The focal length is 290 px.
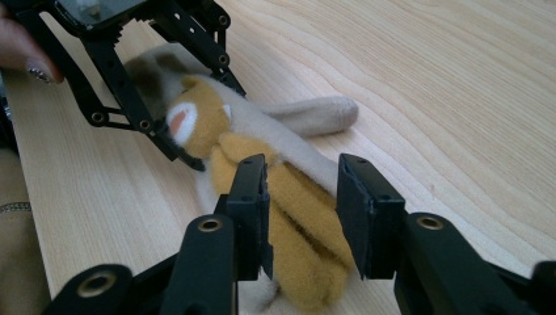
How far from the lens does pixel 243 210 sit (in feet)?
0.240

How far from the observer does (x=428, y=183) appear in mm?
172

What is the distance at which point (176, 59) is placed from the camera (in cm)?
18.9

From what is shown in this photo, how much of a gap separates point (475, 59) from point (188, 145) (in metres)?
0.216

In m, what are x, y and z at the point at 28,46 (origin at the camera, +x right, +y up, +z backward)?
(-0.111, 0.050, -0.126)

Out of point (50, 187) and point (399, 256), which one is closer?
point (399, 256)

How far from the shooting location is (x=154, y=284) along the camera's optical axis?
0.064 meters

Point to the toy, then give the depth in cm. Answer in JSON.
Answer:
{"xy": [289, 197], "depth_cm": 13.6}

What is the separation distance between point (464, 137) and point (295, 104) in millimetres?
112

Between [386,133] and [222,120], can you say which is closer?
[222,120]

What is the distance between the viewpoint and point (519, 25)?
0.729 feet

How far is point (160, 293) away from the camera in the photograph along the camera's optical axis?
6.4cm

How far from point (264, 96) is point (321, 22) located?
93 mm

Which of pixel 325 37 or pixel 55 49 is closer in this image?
pixel 55 49

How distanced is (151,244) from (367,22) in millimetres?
240

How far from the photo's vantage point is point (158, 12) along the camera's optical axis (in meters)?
0.151

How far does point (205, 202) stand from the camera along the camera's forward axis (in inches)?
6.89

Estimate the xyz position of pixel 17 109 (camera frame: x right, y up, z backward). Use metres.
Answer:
(-0.227, 0.043, -0.248)
